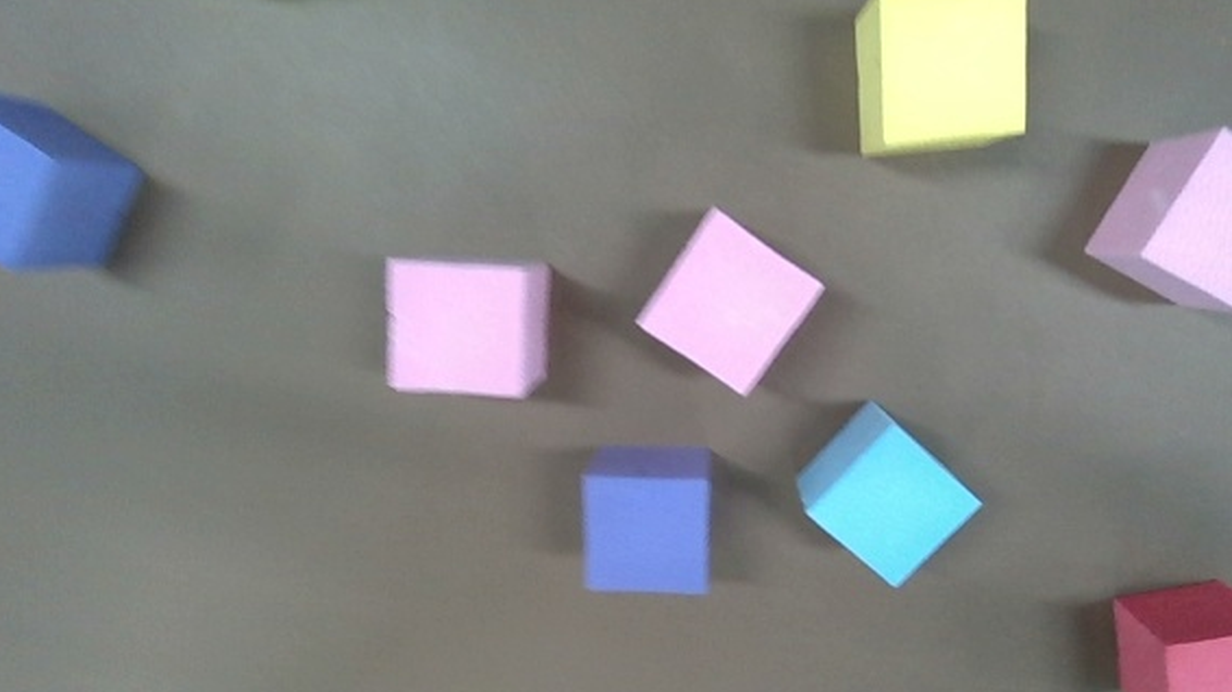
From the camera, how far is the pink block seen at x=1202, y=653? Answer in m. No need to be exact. Around 0.42m.
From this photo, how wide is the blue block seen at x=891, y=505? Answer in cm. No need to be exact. Around 8cm.
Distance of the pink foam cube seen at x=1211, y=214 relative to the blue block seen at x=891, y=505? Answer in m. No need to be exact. Around 0.19m.
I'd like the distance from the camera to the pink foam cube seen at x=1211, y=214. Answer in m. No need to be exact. Around 0.37m.
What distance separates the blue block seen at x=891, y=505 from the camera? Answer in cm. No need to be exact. Around 41cm.
